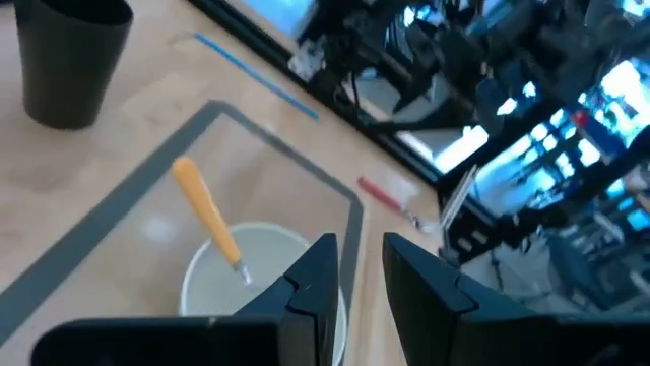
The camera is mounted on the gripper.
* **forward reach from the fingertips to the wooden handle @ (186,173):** 13.4 centimeters
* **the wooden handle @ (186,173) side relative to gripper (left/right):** left
